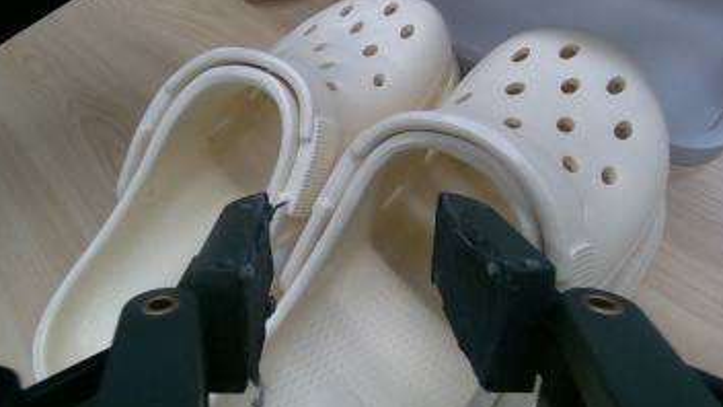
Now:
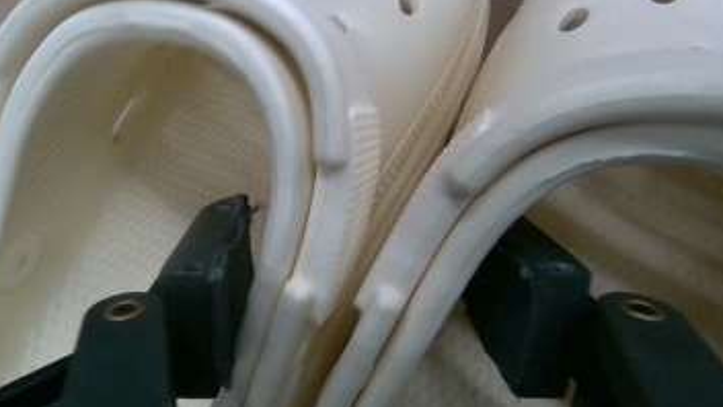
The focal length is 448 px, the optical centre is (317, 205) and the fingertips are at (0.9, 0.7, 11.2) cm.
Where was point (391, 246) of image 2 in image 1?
[329, 181]
